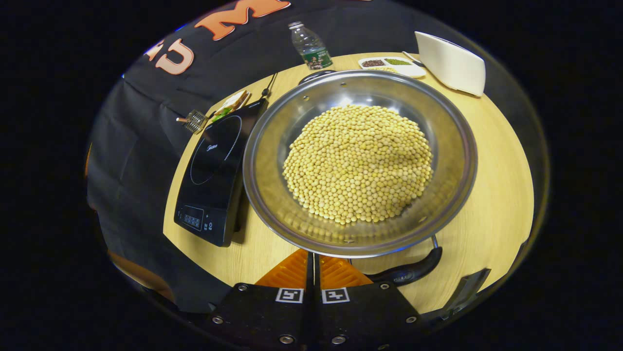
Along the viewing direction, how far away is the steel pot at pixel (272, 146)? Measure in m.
About 0.212 m.

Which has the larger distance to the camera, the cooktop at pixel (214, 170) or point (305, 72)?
Point (305, 72).

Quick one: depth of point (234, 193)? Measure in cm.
About 21.3 cm.

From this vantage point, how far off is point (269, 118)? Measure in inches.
About 8.0 in.

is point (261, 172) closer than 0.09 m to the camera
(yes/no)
No.

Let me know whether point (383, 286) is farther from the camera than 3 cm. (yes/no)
Yes.

